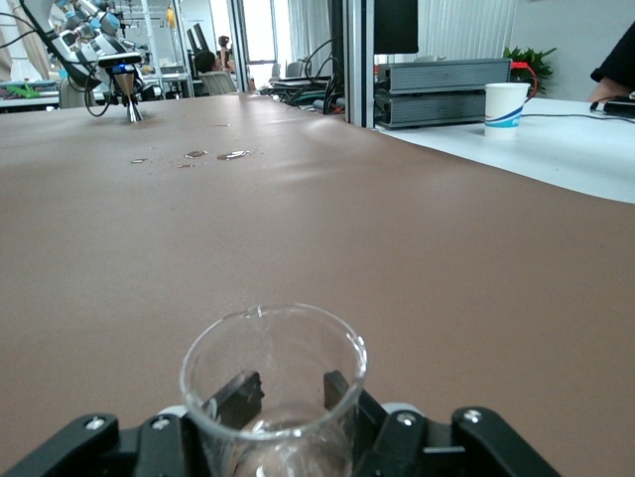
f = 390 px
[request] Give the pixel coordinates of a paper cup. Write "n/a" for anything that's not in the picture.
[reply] (x=504, y=104)
